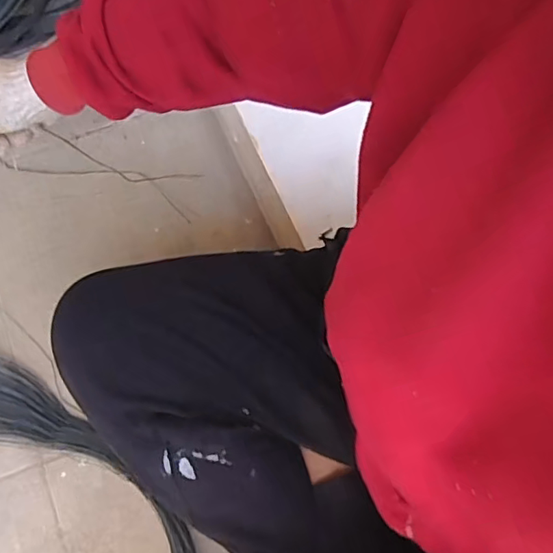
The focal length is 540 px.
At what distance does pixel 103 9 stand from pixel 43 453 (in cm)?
45.0

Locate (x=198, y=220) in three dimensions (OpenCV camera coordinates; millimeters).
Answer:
(-102, -70, 675)

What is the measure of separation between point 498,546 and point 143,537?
0.406 meters

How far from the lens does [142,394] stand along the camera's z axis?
41.6 cm

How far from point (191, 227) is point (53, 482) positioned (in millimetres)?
335

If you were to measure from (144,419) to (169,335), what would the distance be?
7.0 centimetres

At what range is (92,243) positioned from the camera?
661 mm

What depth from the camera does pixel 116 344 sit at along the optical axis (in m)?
0.411

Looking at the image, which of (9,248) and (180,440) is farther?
(9,248)

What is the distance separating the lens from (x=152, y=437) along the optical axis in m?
0.422

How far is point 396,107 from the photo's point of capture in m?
0.269

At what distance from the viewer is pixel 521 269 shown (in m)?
0.211

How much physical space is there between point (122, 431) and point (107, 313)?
95mm

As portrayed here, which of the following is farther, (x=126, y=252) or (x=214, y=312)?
(x=126, y=252)

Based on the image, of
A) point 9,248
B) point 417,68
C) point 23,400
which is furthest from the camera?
point 9,248

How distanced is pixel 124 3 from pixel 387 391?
32.9 centimetres

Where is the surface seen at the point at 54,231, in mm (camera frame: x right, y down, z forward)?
(-282, -56, 654)

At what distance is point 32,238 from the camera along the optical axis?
0.648 meters

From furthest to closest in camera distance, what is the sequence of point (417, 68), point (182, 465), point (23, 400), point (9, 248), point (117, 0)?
point (9, 248)
point (23, 400)
point (182, 465)
point (117, 0)
point (417, 68)

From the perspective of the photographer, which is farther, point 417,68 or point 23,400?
point 23,400

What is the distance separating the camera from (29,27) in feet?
2.311

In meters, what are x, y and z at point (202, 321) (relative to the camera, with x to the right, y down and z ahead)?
(-0.061, 0.036, 0.428)

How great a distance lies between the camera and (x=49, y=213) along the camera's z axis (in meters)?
0.659
